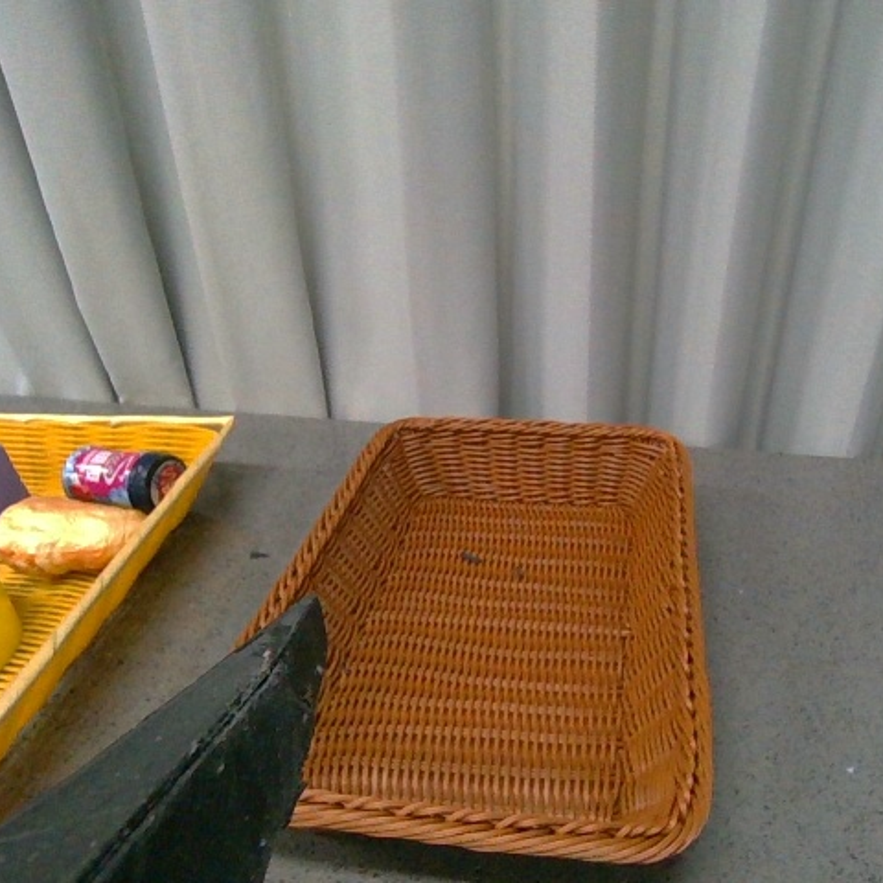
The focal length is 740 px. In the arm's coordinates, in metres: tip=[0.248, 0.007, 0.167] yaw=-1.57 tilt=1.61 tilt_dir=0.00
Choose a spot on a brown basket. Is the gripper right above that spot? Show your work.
Brown basket: pixel (672, 736)
Going straight down, the gripper lands: below the image
Offset right in the image ~ 0.045 m
Offset up in the image ~ 0.171 m
Image right, in the arm's axes = (cos(yaw), sin(yaw)) = (cos(-1.57), sin(-1.57)) = (0.001, -1.000)
Image up, in the arm's axes = (-sin(yaw), cos(yaw)) = (1.000, 0.001)
Move = offset right * image right + offset up * image up = 0.045 * (0.001, -1.000) + 0.171 * (1.000, 0.001) = (0.171, -0.045) m
Target = tip + move = (0.248, 0.007) + (0.171, -0.045) = (0.419, -0.038) m
Length of the move = sqrt(0.171**2 + (-0.045)**2) = 0.177 m
Lined up (within 0.02 m)? 0.177 >= 0.02, so no
